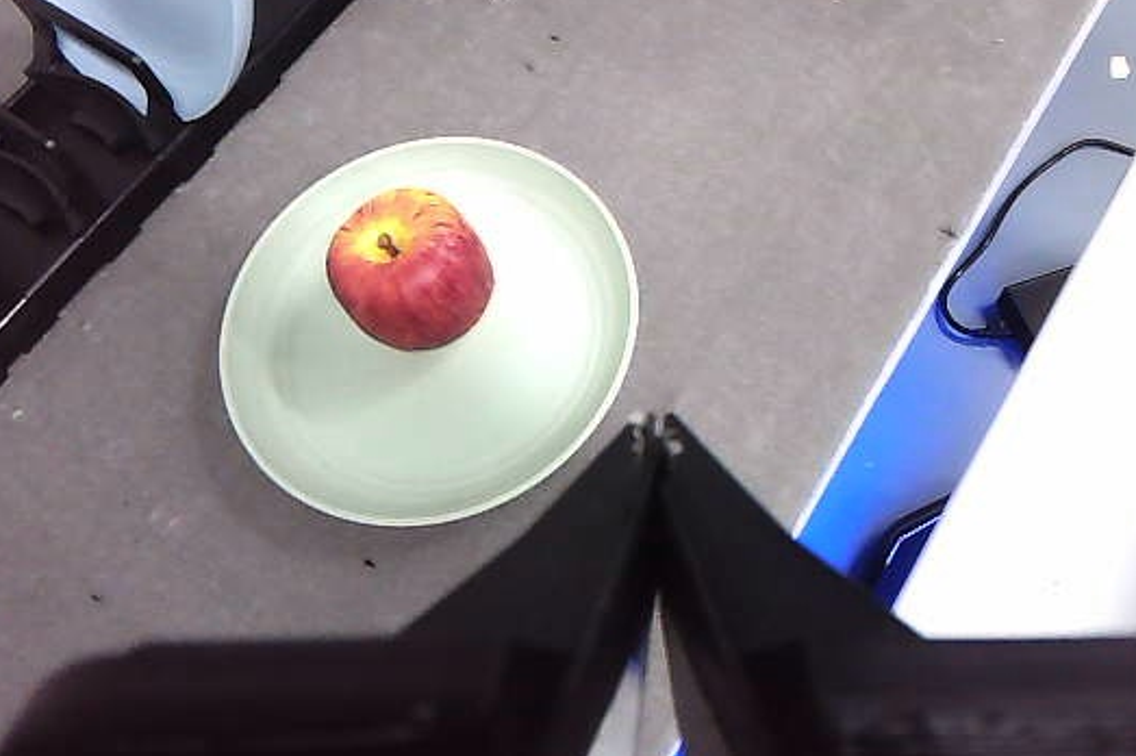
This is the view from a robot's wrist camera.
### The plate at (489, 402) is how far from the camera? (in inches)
18.8 inches

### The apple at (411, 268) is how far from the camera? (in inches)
17.6 inches

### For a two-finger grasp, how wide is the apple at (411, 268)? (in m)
0.077 meters

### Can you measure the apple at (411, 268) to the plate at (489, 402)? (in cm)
7.8 centimeters

